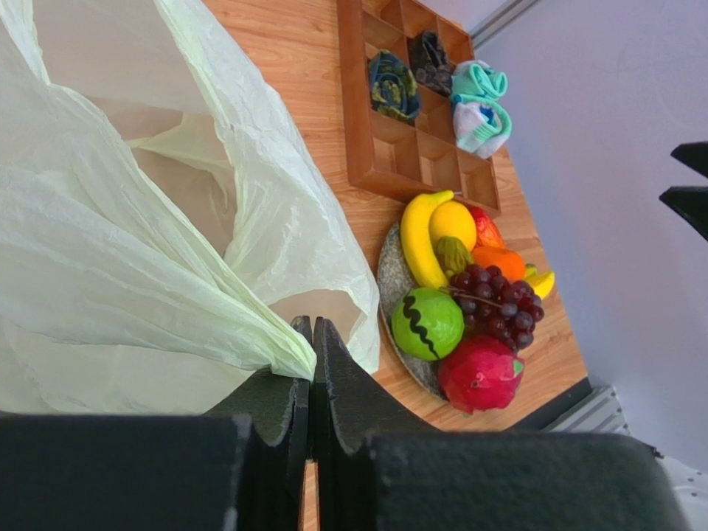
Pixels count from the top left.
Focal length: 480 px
<question>Could you tell me how far apart the bag at (x=285, y=356) and pixel (x=209, y=426) really are? Roughly is fine.</question>
<answer>~3 inches</answer>
<question>Could you tell me how far apart pixel (x=435, y=102) and pixel (x=590, y=146) really are? Roughly is fine.</question>
<answer>~13 inches</answer>
<question>Could you tell me how far apart pixel (x=268, y=397) and pixel (x=707, y=149) really are? Roughly is fine.</question>
<answer>~19 inches</answer>
<question>Could you tell me how far apart pixel (x=512, y=98) and pixel (x=434, y=391) really are? Roughly is fine.</question>
<answer>~25 inches</answer>
